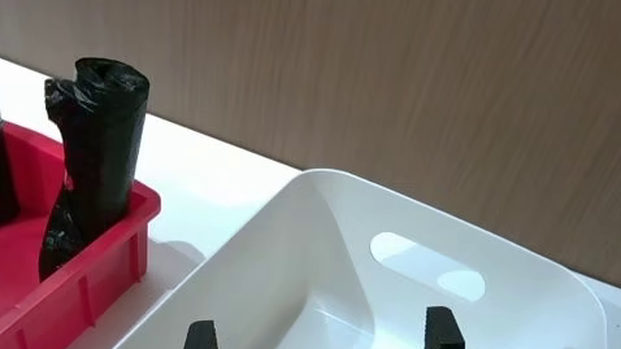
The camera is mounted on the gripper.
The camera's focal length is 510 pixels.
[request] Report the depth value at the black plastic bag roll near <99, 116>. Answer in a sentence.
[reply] I'd estimate 28.5 centimeters.
